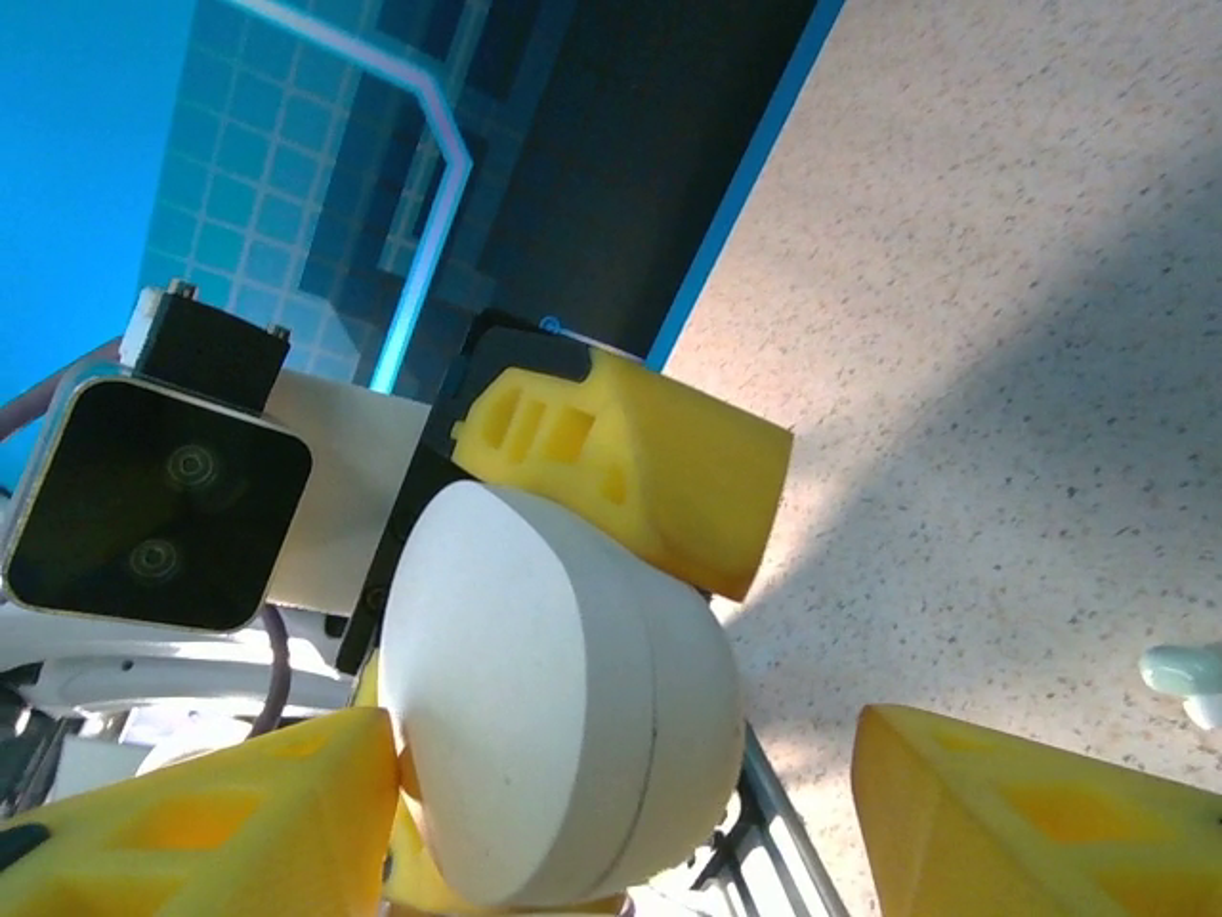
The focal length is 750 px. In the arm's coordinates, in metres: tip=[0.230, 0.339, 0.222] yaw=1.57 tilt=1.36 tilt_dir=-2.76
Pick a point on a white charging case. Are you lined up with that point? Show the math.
White charging case: at (558, 679)
Where the gripper would land if lowered vertically: (624, 743)
Gap right in the picture ≈ 0.018 m, ignoring height (the point only appears left of the landing spot because of the viewpoint)
Gap up in the picture ≈ -0.002 m
Picture right, in the arm's axes = (cos(yaw), sin(yaw)) = (cos(1.57), sin(1.57)) = (0.001, 1.000)
Picture up, in the arm's axes = (-sin(yaw), cos(yaw)) = (-1.000, 0.001)
Move = gap right · picture right + gap up · picture up = 0.018 · (0.001, 1.000) + (-0.002) · (-1.000, 0.001) = (0.002, 0.018) m
Target = tip + move = (0.230, 0.339) + (0.002, 0.018) = (0.232, 0.357) m
Length of the move = √(0.002² + 0.018²) = 0.018 m
Lined up (within 0.02 m)? 0.018 < 0.02, so yes
